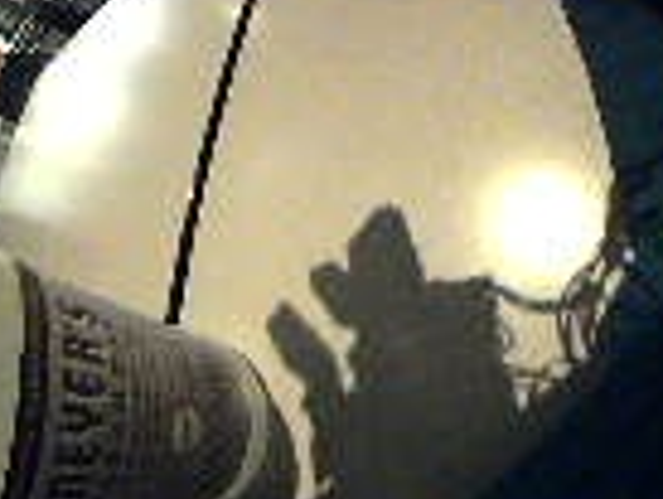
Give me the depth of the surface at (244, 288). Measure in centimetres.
Close to 18.2 centimetres.
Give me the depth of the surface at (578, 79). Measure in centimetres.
Close to 12.4 centimetres.
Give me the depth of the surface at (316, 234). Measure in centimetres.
Close to 16.8 centimetres.
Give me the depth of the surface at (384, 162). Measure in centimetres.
Close to 16.0 centimetres.
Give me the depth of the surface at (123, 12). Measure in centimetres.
Close to 43.7 centimetres.
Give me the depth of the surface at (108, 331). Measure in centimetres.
Close to 8.4 centimetres.
